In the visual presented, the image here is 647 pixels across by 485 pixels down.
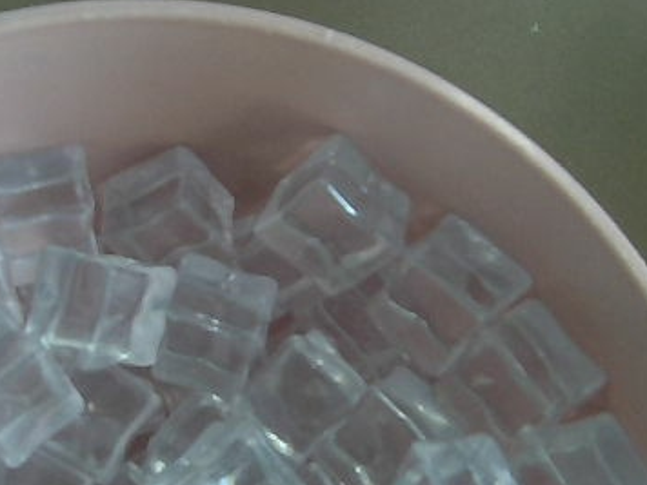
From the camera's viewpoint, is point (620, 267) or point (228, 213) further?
point (228, 213)

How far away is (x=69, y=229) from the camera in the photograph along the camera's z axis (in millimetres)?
176

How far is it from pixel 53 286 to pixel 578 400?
109mm

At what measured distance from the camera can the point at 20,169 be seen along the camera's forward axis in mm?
174

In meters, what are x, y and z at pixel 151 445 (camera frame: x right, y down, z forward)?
(-0.035, 0.042, 0.169)

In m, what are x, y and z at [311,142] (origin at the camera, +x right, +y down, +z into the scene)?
(-0.003, -0.021, 0.180)

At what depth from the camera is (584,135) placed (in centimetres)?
27.3

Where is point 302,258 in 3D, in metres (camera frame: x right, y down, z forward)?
(-0.004, 0.004, 0.179)

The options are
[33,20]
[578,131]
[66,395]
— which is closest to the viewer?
[33,20]

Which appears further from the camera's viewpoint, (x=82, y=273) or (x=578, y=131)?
(x=578, y=131)

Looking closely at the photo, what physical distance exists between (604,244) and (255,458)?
79mm

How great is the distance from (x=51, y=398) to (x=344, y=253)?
0.067 meters

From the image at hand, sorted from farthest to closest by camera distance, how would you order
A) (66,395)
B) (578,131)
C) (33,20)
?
(578,131), (66,395), (33,20)

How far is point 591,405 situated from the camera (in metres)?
0.171

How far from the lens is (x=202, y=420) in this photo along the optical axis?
171 mm

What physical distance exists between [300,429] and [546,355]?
0.171ft

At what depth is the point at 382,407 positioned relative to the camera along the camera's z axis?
0.174m

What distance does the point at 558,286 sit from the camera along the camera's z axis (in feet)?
0.558

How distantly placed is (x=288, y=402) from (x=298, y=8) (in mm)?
141

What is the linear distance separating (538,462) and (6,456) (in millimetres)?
106

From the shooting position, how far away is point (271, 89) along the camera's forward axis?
167 mm

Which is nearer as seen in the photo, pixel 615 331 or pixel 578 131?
pixel 615 331

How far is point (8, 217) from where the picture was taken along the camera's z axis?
171mm
